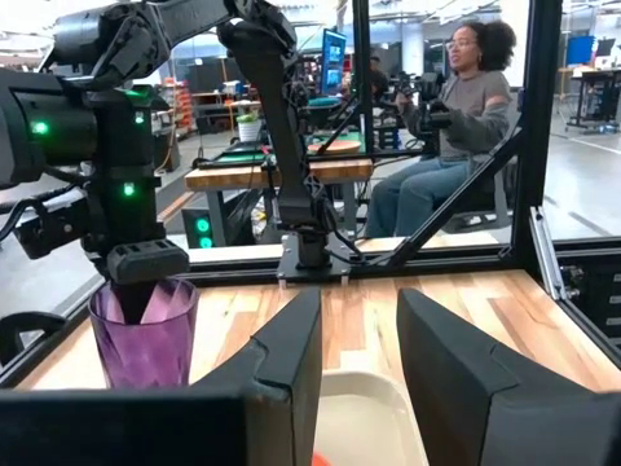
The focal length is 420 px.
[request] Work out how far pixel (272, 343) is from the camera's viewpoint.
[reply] 7 centimeters.
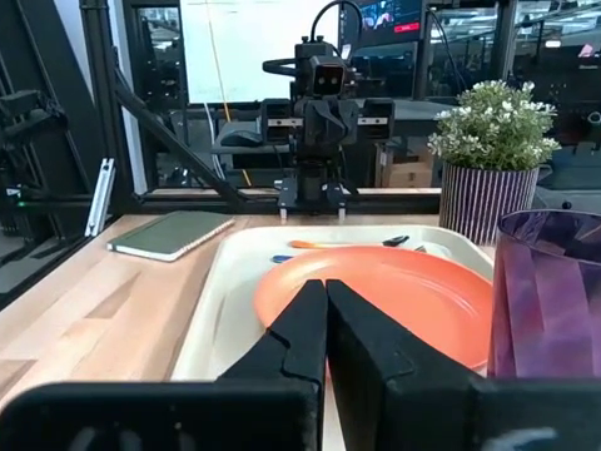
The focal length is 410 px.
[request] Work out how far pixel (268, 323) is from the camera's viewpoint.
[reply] 38 centimeters.
